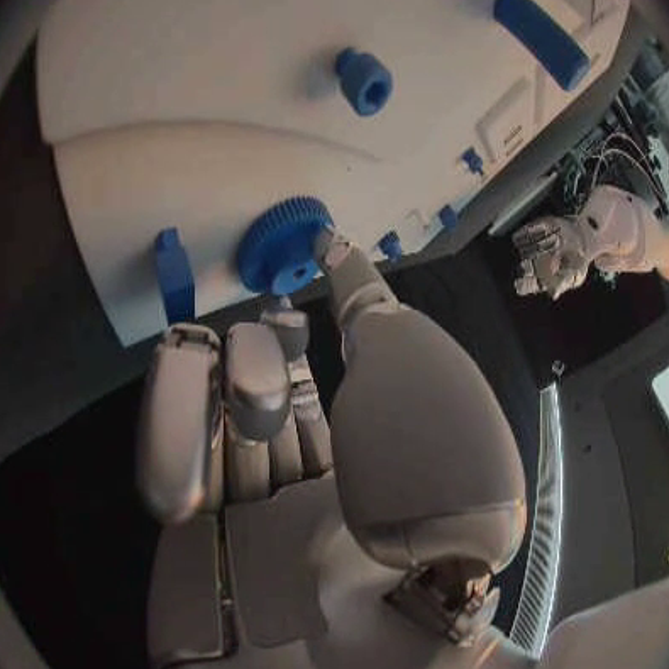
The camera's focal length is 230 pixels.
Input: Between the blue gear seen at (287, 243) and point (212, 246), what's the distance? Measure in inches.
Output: Somewhere around 1.5 in.
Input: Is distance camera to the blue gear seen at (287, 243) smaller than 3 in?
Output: no
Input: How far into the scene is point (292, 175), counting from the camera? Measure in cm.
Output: Depth: 9.3 cm.
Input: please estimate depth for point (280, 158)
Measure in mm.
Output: Looks like 82 mm.
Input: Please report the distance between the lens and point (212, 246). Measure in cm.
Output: 9.9 cm, roughly.
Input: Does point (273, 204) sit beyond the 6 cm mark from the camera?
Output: yes
